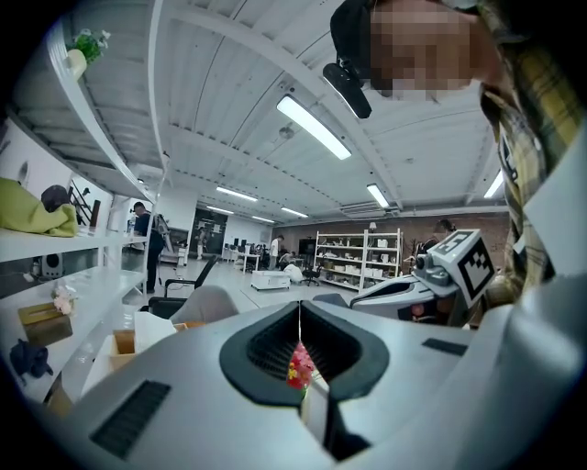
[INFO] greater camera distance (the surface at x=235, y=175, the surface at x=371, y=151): the surface at x=235, y=175
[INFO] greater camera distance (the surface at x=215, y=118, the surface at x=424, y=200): the surface at x=424, y=200
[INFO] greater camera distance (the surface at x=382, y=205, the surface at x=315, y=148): the surface at x=382, y=205
